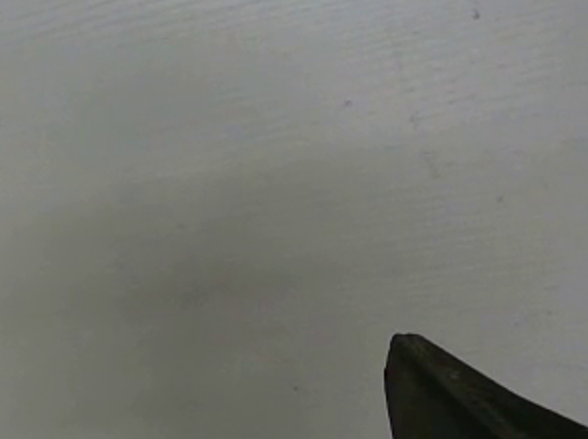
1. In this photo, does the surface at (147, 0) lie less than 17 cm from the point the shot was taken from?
no
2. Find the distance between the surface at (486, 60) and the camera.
31 cm
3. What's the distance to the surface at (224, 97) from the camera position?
31 cm
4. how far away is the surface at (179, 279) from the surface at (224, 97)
8 cm
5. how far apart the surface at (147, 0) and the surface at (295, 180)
9 cm
